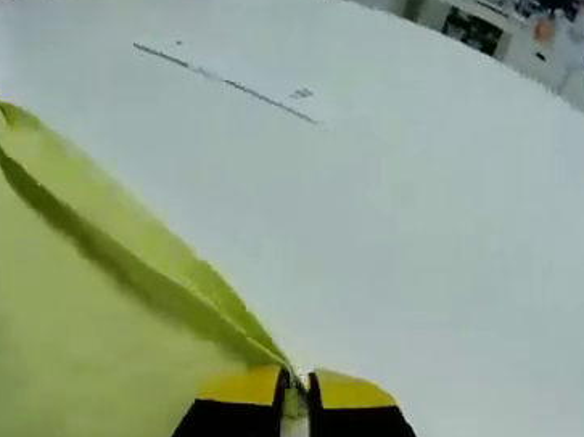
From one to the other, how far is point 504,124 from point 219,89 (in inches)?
13.68

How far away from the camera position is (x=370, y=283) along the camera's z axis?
0.180m

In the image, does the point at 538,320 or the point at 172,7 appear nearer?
the point at 538,320

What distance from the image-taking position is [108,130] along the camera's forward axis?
24.2 centimetres

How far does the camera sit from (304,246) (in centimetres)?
19.2

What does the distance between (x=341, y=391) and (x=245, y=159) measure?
0.589 feet

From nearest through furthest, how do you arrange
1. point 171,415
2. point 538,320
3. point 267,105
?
1. point 171,415
2. point 538,320
3. point 267,105

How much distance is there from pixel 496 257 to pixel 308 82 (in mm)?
250

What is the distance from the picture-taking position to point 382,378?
0.144m

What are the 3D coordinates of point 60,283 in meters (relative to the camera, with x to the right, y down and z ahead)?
(-0.112, 0.032, 0.136)

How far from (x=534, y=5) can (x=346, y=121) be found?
20.147 feet

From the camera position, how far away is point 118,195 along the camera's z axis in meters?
0.167

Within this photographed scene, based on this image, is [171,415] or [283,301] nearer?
[171,415]

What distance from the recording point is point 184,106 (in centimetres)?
27.7

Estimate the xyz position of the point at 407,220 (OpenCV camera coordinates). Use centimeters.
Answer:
(7.7, 0.2, 21.8)

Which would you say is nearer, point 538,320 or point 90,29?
point 538,320

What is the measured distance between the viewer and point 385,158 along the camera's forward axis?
0.865 ft

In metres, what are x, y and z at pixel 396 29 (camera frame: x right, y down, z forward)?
(0.217, -0.389, 0.602)

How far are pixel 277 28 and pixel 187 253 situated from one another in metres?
0.449

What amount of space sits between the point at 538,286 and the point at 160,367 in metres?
0.237

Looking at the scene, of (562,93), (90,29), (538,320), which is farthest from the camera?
(562,93)

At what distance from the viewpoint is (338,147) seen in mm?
264

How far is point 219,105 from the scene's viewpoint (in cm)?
28.6
